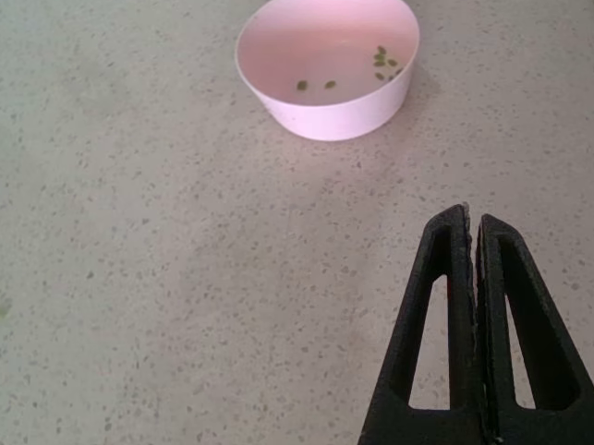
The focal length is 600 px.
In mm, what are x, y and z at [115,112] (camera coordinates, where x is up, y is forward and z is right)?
(73, 439, -119)

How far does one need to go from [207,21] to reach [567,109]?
0.27 meters

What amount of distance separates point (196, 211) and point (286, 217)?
5.5 cm

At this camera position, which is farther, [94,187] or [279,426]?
[94,187]

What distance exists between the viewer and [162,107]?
43.5cm

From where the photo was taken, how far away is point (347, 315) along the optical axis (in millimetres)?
320

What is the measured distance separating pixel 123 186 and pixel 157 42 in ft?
0.44

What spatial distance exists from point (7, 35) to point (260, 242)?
286mm

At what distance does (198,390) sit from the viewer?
314 mm

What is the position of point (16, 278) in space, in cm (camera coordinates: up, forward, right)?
(-3.3, 37.6, -15.6)

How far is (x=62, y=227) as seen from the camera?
389 mm

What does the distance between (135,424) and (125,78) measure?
25.1 cm

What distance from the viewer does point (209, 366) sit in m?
0.32

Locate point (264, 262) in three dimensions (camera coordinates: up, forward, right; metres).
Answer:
(-0.023, 0.349, -0.017)

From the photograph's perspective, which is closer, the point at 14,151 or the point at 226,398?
the point at 226,398

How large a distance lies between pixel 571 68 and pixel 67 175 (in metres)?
0.34

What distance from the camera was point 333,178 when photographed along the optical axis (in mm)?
376

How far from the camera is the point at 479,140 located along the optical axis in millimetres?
373

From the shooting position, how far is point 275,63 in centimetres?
42.1

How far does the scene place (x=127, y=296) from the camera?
0.35 m
